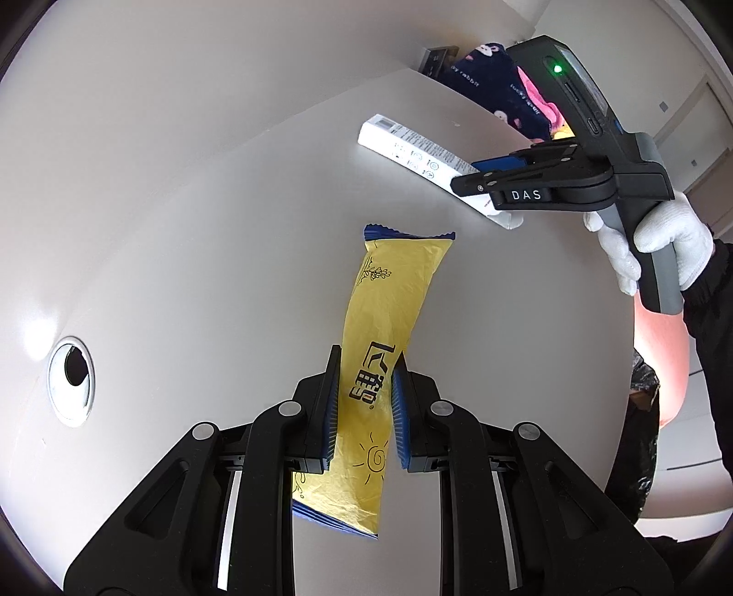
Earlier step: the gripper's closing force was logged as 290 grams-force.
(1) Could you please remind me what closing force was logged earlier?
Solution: The logged closing force was 290 grams-force.
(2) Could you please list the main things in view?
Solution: Table, yellow packet, white box, two grippers, gloved hand, patterned fabric
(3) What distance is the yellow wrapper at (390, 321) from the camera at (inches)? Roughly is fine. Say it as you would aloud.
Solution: Four inches
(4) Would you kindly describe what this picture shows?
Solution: A black gripper holds a yellow packet with blue ends above a pale grey table, while a white-gloved hand uses another gripper marked DAS near a slim white box.
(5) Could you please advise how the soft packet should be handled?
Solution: Grip gently around the middle, without squeezing hard
